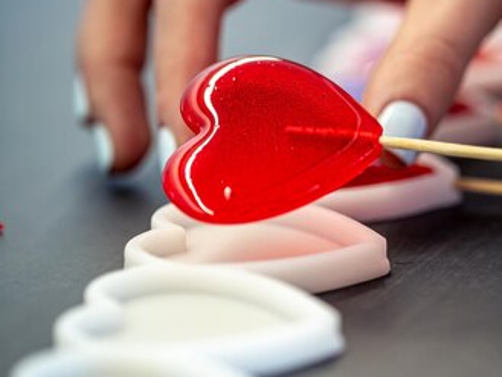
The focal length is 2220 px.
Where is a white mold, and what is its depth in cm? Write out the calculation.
Position in the image: (203, 319)
Opposite edges: (66, 313), (341, 331)
Span in pixels = √((341 − 66)² + (331 − 313)²) = 276 px
True span ≈ 5.3 cm
Depth = focal length × true span ÷ span in pixels = 2220 × 5.3 ÷ 276 = 42.6 cm
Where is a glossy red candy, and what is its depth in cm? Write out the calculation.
Position in the image: (266, 141)
Opposite edges: (164, 170), (368, 113)
Span in pixels = √((368 − 164)² + (170 − 113)²) = 212 px
True span ≈ 4.6 cm
Depth = focal length × true span ÷ span in pixels = 2220 × 4.6 ÷ 212 = 48.2 cm
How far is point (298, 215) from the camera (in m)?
0.475
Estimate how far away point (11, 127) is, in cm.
62.2
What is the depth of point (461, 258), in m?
0.484
